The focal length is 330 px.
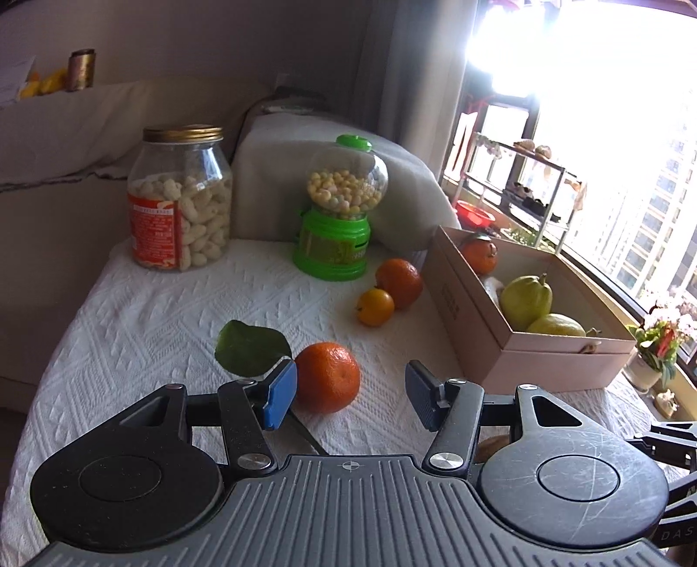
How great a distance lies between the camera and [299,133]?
37.1cm

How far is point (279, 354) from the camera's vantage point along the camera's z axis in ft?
0.63

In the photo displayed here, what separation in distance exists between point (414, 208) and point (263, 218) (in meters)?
0.18

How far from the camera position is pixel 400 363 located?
26.0 centimetres

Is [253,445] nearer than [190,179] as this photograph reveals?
Yes

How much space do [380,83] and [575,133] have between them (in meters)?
2.11

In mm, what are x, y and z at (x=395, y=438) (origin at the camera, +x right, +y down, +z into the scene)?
(31, 99, 197)

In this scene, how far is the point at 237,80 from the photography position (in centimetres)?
78.4

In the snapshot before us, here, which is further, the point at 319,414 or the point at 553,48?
the point at 553,48

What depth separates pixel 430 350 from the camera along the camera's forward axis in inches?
11.02

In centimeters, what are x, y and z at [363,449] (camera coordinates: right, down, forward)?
(0.9, 10.1, 18.7)

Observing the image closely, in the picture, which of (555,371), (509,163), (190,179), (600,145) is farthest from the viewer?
(509,163)

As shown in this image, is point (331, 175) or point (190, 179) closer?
point (190, 179)

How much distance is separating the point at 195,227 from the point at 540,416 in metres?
0.31

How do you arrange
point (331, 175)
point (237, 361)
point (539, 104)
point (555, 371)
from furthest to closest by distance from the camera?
point (539, 104) > point (331, 175) > point (555, 371) > point (237, 361)

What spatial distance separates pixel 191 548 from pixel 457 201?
2734mm

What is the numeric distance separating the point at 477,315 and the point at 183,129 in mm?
314

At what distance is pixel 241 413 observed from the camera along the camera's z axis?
0.08m

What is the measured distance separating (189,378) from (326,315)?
0.441ft

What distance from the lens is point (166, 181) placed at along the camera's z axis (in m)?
0.25

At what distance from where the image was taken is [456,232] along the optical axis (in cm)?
37.2

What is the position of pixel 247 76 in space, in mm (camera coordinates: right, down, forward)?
(-350, -729, 916)

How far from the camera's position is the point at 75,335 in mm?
192
